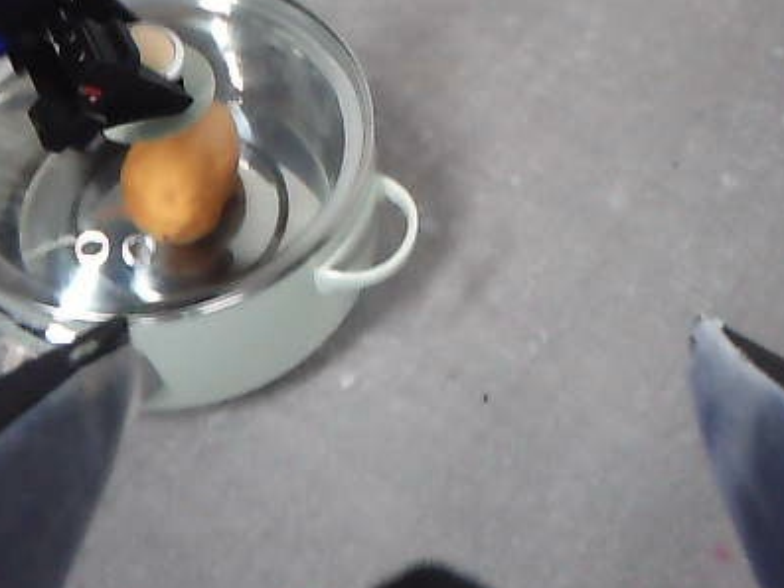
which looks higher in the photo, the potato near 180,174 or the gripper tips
The potato near 180,174.

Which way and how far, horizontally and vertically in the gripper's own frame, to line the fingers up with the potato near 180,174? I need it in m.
0.134 metres to the left, then 0.117 metres down.

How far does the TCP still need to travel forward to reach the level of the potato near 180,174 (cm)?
36.0 centimetres.

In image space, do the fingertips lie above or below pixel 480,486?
Above.

